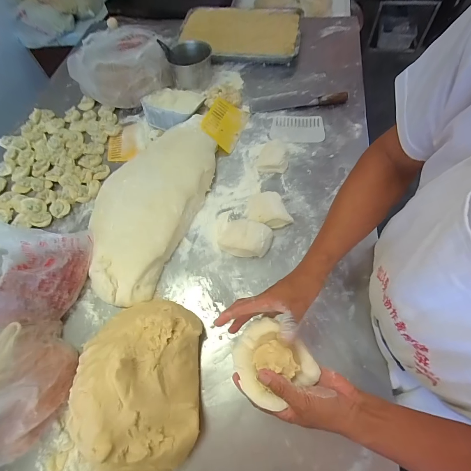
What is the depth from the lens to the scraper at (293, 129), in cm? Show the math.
Edge pixels: (270, 129), (324, 130)
True span parallel to the image plane ≈ 17.2 cm
Apparent span = √((324 - 270)² + (130 - 129)²) = 54 px
Focal length ≈ 260 px
Depth = focal length × true span / apparent span = 260 × 17.2 / 54 = 82.8 cm
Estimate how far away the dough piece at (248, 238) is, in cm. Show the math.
Edge pixels: (217, 239), (272, 239)
True span parallel to the image plane ≈ 13.4 cm
Apparent span = 272 - 217 = 55 px
Depth = focal length × true span / apparent span = 260 × 13.4 / 55 = 63.3 cm
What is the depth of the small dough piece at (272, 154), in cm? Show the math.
Edge pixels: (272, 140), (272, 173)
True span parallel to the image plane ≈ 9.6 cm
Apparent span = 173 - 140 = 33 px
Depth = focal length × true span / apparent span = 260 × 9.6 / 33 = 75.6 cm
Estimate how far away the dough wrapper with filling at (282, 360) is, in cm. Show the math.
Edge pixels: (245, 328), (288, 406)
True span parallel to the image plane ≈ 12.7 cm
Apparent span = √((288 - 245)² + (406 - 328)²) = 89 px
Depth = focal length × true span / apparent span = 260 × 12.7 / 89 = 37.1 cm
